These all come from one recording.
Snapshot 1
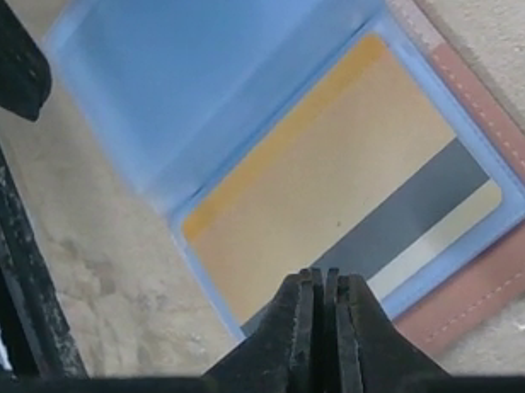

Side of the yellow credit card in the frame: right.
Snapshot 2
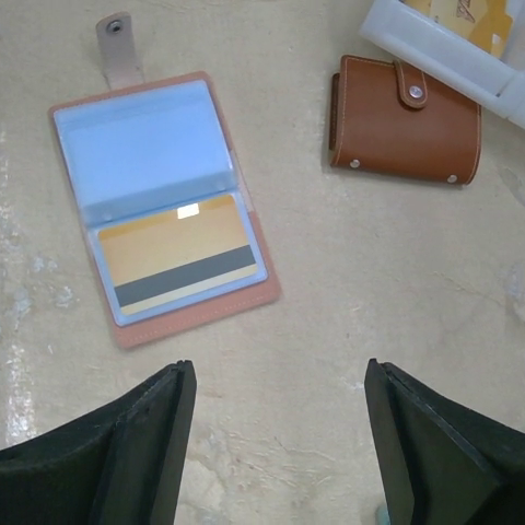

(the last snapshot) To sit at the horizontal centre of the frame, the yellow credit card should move right.
